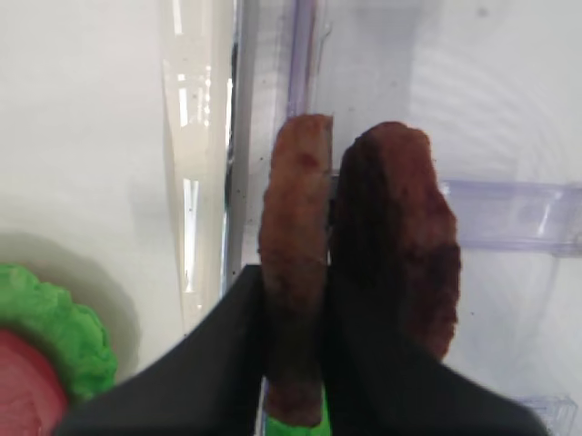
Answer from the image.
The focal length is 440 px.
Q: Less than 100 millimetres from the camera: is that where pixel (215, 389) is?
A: yes
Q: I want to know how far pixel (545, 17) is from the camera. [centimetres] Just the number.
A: 19.1
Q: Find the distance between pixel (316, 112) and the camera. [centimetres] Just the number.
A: 19.1
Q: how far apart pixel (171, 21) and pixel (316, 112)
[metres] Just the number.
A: 0.067
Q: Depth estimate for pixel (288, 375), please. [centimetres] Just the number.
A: 10.9
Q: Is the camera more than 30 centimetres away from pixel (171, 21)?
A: no
